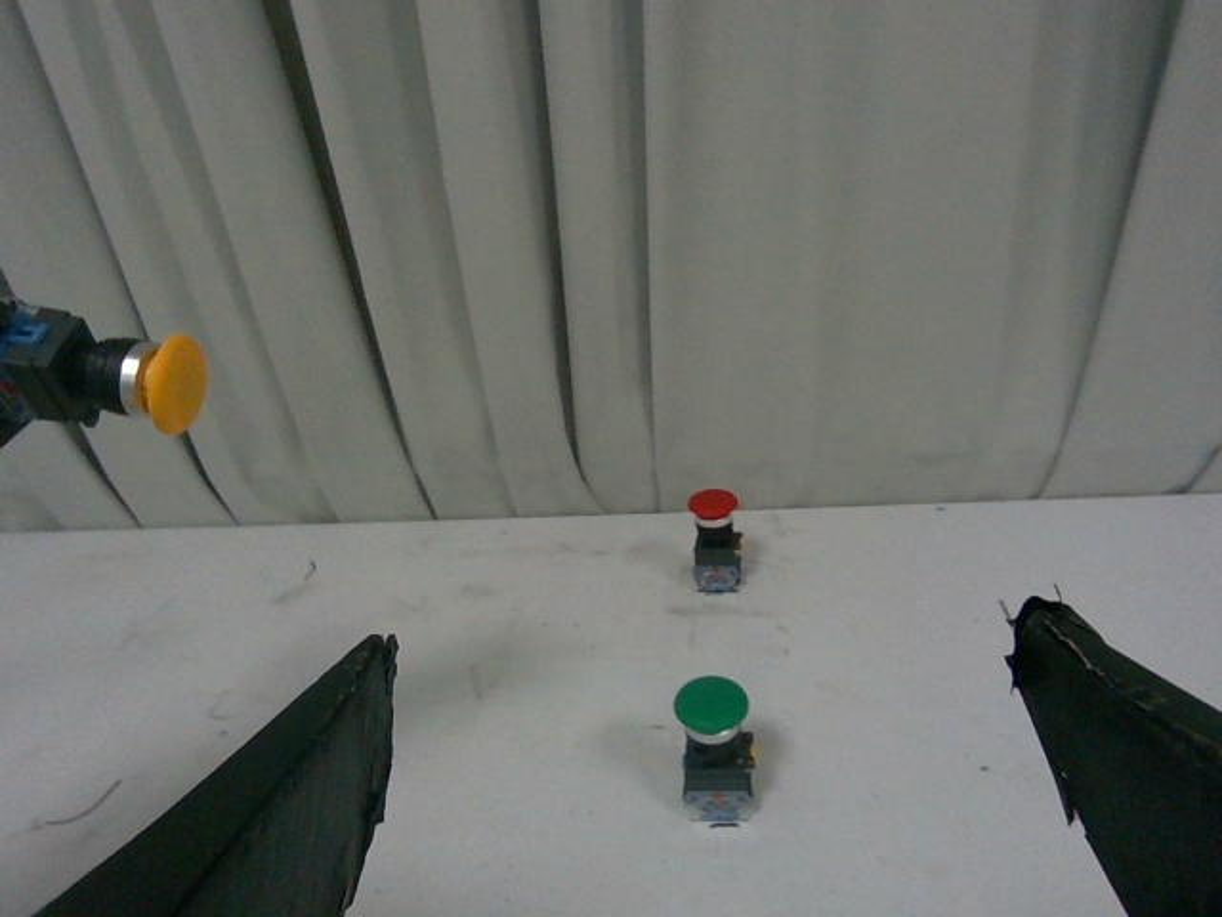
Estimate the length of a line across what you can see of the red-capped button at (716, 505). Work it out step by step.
Real size: about 3.6 cm
Edges: (688, 505), (736, 505)
Apparent size = 736 - 688 = 48 px
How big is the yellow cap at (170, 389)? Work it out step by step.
Real size: about 3.1 cm
Edges: (147, 413), (204, 356)
Apparent size = sqrt((204 - 147)^2 + (413 - 356)^2) = 81 px
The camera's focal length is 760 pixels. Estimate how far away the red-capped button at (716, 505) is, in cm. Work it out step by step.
Depth = focal length * real size / apparent size = 760 * 3.6 / 48 = 57.0 cm
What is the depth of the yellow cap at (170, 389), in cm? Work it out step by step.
Depth = focal length * real size / apparent size = 760 * 3.1 / 81 = 29.1 cm
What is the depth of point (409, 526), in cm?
76.5
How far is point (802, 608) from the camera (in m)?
0.570
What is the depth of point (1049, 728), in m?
0.093
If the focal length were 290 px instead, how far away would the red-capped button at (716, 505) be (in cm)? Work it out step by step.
Depth = focal length * real size / apparent size = 290 * 3.6 / 48 = 21.8 cm
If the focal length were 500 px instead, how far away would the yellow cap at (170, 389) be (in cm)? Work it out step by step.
Depth = focal length * real size / apparent size = 500 * 3.1 / 81 = 19.1 cm
